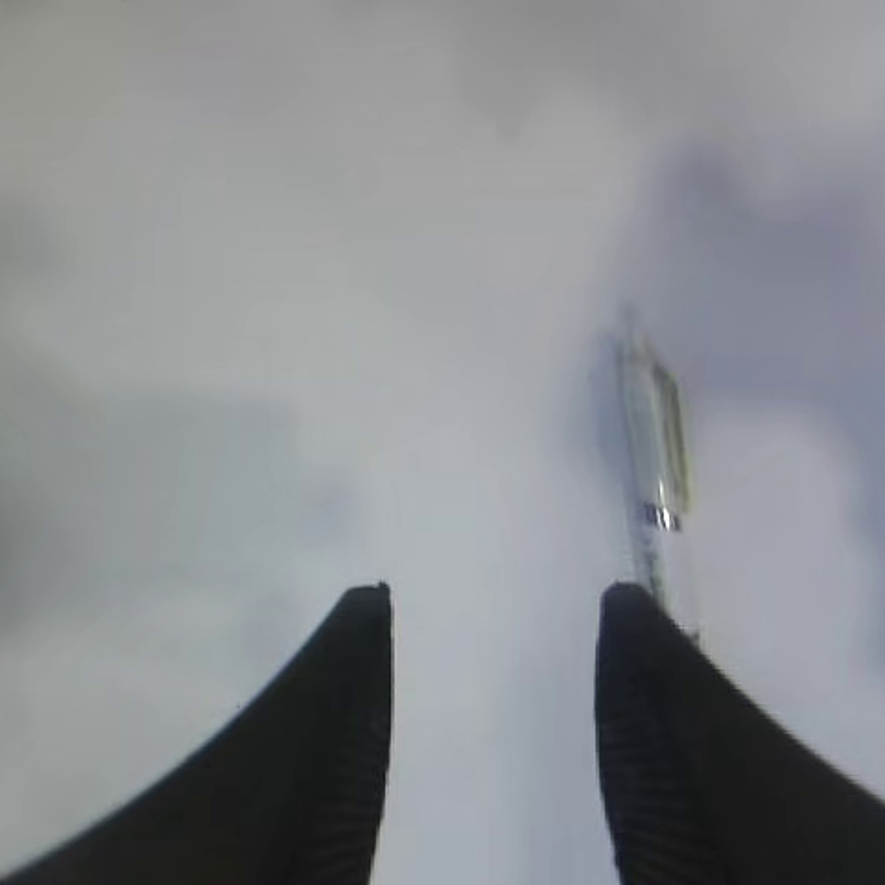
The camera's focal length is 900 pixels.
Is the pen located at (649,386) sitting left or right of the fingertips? right
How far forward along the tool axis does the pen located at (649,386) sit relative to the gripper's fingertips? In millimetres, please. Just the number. 143
